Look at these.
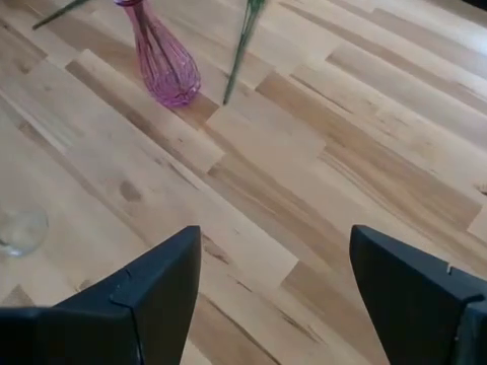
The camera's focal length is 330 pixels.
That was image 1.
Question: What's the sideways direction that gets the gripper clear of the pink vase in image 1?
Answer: right

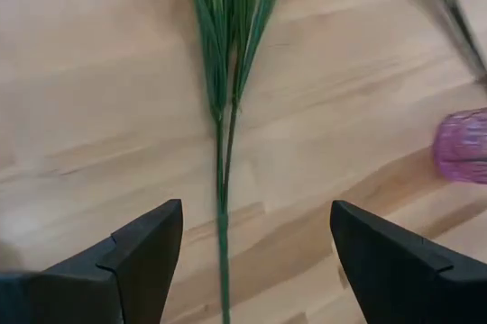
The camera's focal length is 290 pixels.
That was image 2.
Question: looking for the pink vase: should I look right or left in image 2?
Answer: right

